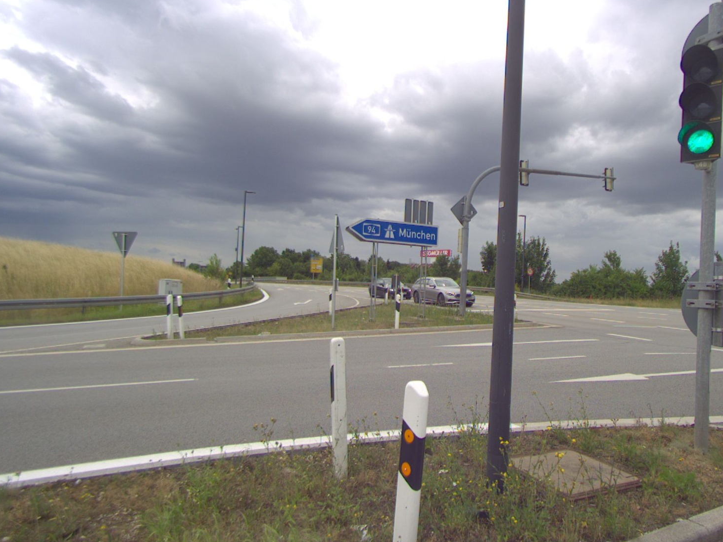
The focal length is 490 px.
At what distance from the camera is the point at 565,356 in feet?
30.3

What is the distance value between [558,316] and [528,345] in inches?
313

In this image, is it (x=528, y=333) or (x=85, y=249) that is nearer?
(x=528, y=333)

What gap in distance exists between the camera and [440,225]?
1810 centimetres

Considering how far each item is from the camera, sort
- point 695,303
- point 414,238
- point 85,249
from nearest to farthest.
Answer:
point 695,303 < point 414,238 < point 85,249

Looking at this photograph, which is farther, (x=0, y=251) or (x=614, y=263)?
(x=614, y=263)

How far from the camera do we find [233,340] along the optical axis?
11575 millimetres

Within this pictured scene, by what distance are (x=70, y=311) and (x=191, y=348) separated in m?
10.3

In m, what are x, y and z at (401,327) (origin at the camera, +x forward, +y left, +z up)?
(13.74, -1.17, -1.55)

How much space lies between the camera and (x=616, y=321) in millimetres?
16169

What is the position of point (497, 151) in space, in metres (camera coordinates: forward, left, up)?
(3.26, -0.93, 0.78)

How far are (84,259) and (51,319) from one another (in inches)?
577

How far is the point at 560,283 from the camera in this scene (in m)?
43.2

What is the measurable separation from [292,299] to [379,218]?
37.6 ft

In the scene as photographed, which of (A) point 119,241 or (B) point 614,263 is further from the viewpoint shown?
(B) point 614,263

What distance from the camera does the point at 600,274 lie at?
40.6 meters

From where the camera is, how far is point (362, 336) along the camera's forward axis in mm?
12195

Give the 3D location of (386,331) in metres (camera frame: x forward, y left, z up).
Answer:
(13.09, -0.70, -1.57)

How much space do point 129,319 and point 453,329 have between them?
35.3 feet

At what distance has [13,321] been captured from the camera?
53.3ft

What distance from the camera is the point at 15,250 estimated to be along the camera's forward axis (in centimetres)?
2914

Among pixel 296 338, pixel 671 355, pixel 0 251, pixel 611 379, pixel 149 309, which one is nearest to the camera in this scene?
pixel 611 379

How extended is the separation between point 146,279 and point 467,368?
2434 cm
